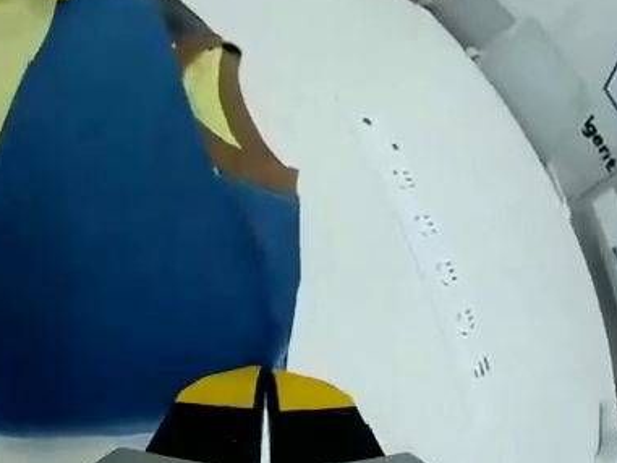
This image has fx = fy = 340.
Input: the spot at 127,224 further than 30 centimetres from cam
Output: no
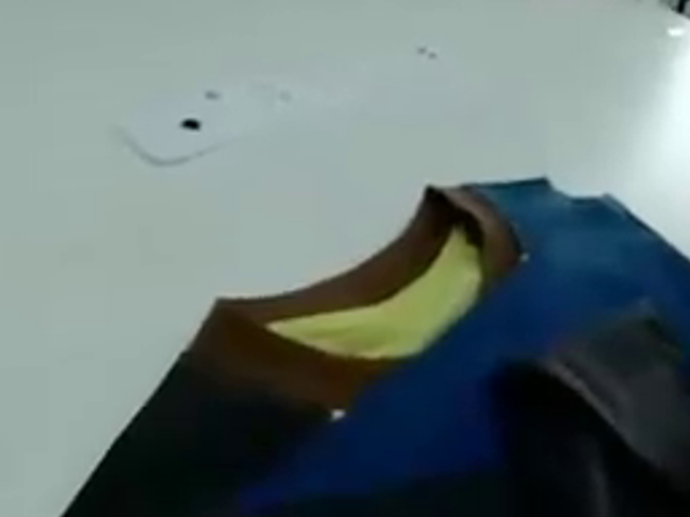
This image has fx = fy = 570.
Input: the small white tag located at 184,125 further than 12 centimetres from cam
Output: yes
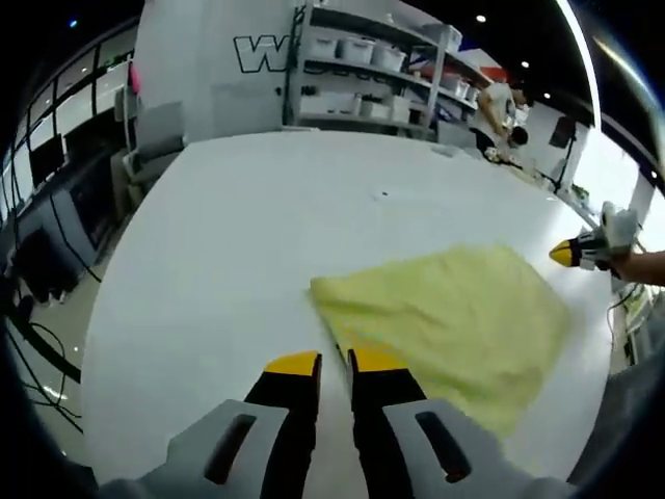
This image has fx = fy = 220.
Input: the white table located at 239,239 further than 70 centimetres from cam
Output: no
